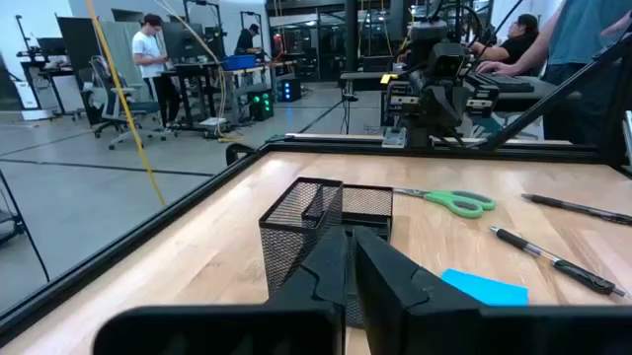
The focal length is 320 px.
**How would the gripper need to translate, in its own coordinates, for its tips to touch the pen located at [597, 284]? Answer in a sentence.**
Move 26.1 cm right, 14.5 cm down and 16.0 cm forward.

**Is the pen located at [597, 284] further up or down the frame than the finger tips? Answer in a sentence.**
The pen located at [597, 284] is further down in the frame.

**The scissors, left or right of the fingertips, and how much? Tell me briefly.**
For the scissors: 21.0 cm right.

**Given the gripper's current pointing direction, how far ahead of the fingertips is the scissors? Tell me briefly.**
Around 34.8 cm forward.

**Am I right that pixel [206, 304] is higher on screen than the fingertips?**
No.

